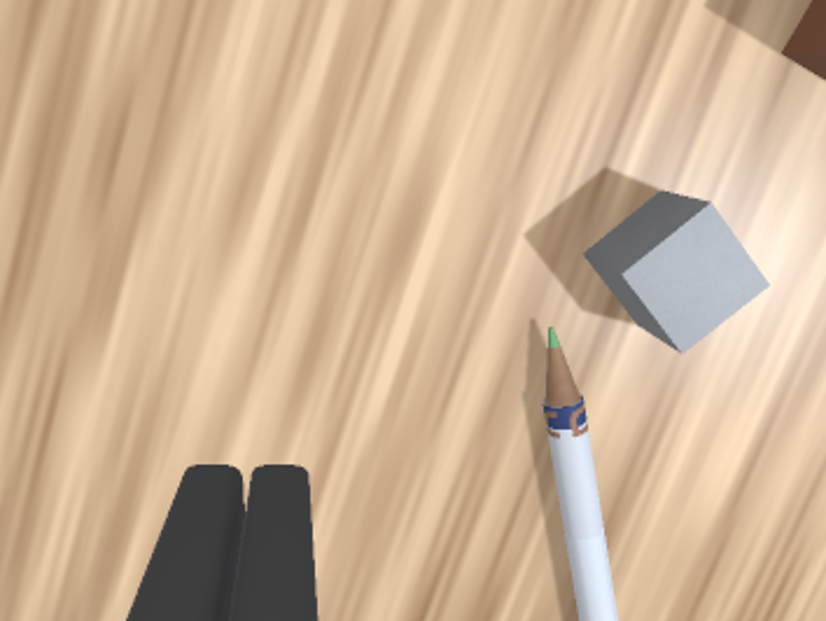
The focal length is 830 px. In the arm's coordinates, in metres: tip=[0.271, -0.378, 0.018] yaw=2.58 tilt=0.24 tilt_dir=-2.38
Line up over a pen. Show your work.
Pen: at (591, 573)
Spot straight below the gripper: (263, 309)
Error right in the picture ~ 0.080 m
Error up in the picture ~ -0.065 m
Picture right, in the arm's axes = (cos(yaw), sin(yaw)) = (cos(2.58), sin(2.58)) = (-0.846, 0.533)
Picture up, in the arm's axes = (-sin(yaw), cos(yaw)) = (-0.533, -0.846)
Move = error right * picture right + error up * picture up = 0.080 * (-0.846, 0.533) + (-0.065) * (-0.533, -0.846) = (-0.033, 0.098) m
Goal = tip + move = (0.271, -0.378) + (-0.033, 0.098) = (0.238, -0.280) m
Length of the move = sqrt((-0.033)**2 + 0.098**2) = 0.103 m
Lined up before moving (within 0.02 m)? 0.103 >= 0.02, so no
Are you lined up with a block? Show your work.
Block: at (677, 269)
Spot straight below the gripper: (263, 309)
Error right in the picture ~ 0.086 m
Error up in the picture ~ 0.014 m
Picture right, in the arm's axes = (cos(yaw), sin(yaw)) = (cos(2.58), sin(2.58)) = (-0.846, 0.533)
Picture up, in the arm's axes = (-sin(yaw), cos(yaw)) = (-0.533, -0.846)
Move = error right * picture right + error up * picture up = 0.086 * (-0.846, 0.533) + 0.014 * (-0.533, -0.846) = (-0.080, 0.034) m
Goal = tip + move = (0.271, -0.378) + (-0.080, 0.034) = (0.191, -0.344) m
Length of the move = sqrt((-0.080)**2 + 0.034**2) = 0.087 m
Lined up (within 0.02 m)? 0.087 >= 0.02, so no
